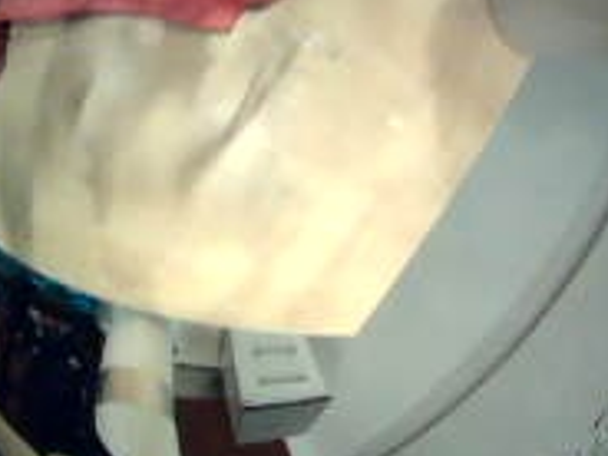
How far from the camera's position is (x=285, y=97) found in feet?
0.698

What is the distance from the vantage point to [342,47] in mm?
196

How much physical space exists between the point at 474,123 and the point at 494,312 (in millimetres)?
583

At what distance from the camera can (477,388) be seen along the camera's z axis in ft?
1.771

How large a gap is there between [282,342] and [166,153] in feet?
3.835

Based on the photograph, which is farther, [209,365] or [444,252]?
[209,365]

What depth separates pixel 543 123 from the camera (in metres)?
0.484

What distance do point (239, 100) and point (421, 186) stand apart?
9.54 inches

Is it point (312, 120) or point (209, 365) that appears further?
point (209, 365)

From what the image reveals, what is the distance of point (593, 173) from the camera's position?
1.147 feet

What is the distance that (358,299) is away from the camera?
1.269 ft

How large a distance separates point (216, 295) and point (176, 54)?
260 millimetres

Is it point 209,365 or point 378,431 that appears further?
point 209,365

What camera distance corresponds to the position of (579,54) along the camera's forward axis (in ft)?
0.381

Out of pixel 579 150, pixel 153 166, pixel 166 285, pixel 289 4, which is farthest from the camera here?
pixel 579 150

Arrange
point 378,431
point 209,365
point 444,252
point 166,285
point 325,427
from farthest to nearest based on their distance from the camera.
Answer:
point 209,365 > point 325,427 > point 378,431 > point 444,252 > point 166,285

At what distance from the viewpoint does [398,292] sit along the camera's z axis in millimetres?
881

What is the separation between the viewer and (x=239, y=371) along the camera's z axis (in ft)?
3.294

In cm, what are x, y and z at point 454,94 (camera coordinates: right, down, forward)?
(17.7, -16.8, 24.0)

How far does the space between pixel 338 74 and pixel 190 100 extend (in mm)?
136

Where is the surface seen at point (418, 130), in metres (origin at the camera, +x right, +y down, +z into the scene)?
(0.130, -0.117, 0.257)

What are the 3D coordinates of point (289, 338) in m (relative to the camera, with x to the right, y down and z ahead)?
(-0.094, 0.557, 1.232)

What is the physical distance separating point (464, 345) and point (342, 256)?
0.609 metres
